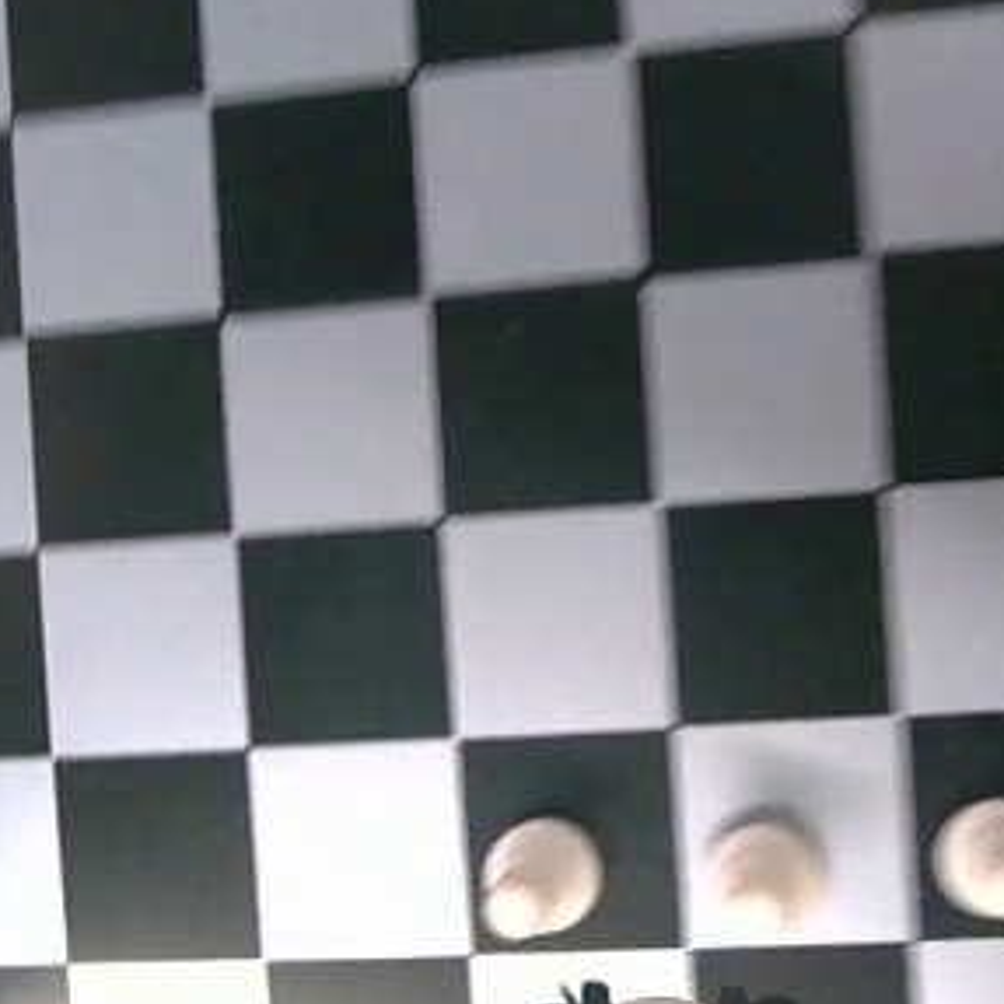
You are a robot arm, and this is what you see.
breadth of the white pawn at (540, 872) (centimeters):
1.7
